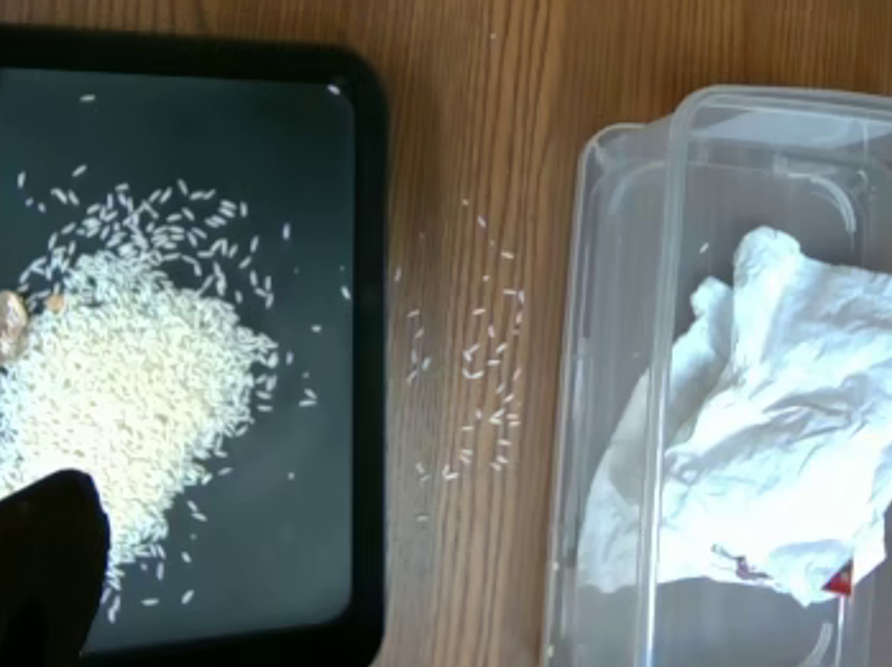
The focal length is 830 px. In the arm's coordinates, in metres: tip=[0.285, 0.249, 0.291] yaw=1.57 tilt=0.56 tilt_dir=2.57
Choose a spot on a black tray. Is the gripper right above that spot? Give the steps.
Black tray: at (251, 118)
Spot straight below the gripper: (294, 305)
Gap right in the picture: about -0.019 m
Gap up in the picture: about 0.085 m
Picture right, in the arm's axes = (cos(yaw), sin(yaw)) = (cos(1.57), sin(1.57)) = (0.001, 1.000)
Picture up, in the arm's axes = (-sin(yaw), cos(yaw)) = (-1.000, 0.001)
Move = gap right * picture right + gap up * picture up = -0.019 * (0.001, 1.000) + 0.085 * (-1.000, 0.001) = (-0.085, -0.019) m
New position = tip + move = (0.285, 0.249) + (-0.085, -0.019) = (0.200, 0.230) m
Length of the move = sqrt((-0.085)^2 + (-0.019)^2) = 0.087 m
Lined up (within 0.02 m)? 0.087 >= 0.02, so no
